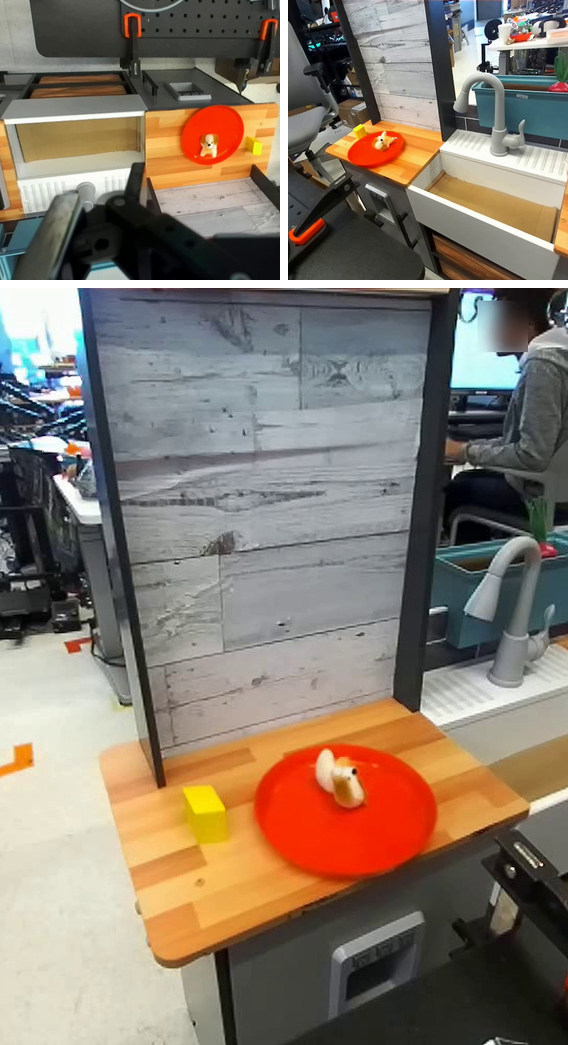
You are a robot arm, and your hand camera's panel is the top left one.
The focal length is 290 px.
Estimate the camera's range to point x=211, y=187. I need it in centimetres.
About 82.4 centimetres from the camera.
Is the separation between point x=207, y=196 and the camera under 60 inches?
Yes.
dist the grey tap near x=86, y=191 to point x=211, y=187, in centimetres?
Best guess: 35.4 centimetres.
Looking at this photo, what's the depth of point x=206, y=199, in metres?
It's roughly 0.780 metres from the lens.
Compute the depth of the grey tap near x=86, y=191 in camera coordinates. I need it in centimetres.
Close to 76.4 centimetres.
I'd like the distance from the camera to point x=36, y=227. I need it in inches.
I'd estimate 29.7 inches.
